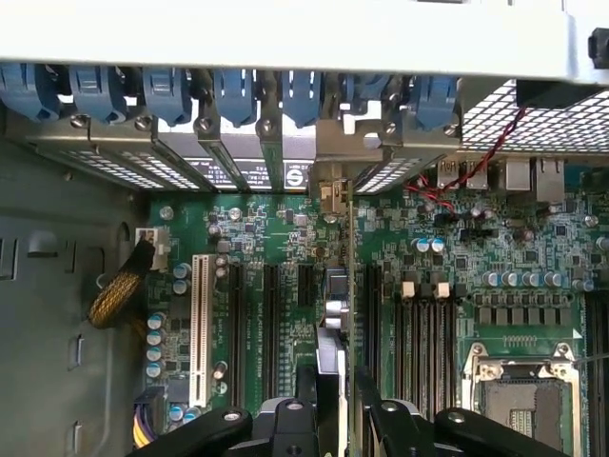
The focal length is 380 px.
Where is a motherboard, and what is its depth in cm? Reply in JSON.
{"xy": [472, 292], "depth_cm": 23.6}
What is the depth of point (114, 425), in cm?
19.9
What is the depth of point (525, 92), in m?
0.105
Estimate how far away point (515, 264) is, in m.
0.237
